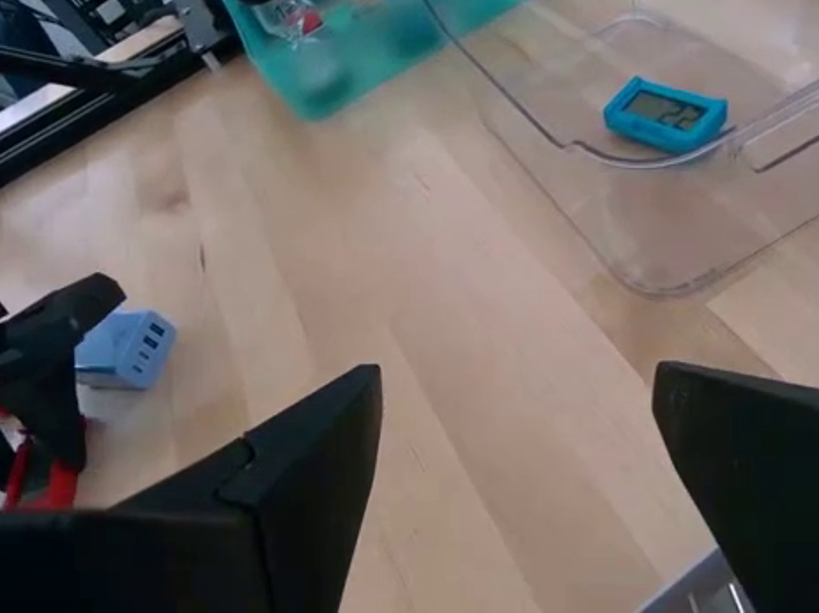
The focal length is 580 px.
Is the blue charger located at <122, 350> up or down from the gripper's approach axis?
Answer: In gripper coordinates, the vertical direction toward the blue charger located at <122, 350> is down.
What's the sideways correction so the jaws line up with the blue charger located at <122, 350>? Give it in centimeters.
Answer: Looks like 22.6 centimeters to the left.
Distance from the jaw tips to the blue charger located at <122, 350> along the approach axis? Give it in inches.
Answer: 8.7 inches from the fingertips.
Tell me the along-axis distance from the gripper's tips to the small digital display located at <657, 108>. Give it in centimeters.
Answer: Approx. 26.7 centimeters.
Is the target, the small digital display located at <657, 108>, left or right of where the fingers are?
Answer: Right.
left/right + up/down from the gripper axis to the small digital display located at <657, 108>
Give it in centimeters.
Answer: You'd move 10.0 centimeters to the right and 3.7 centimeters up.
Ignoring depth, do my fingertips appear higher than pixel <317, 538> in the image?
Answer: Yes.
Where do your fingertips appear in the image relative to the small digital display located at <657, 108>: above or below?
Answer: The fingertips appear below the small digital display located at <657, 108> in the image.
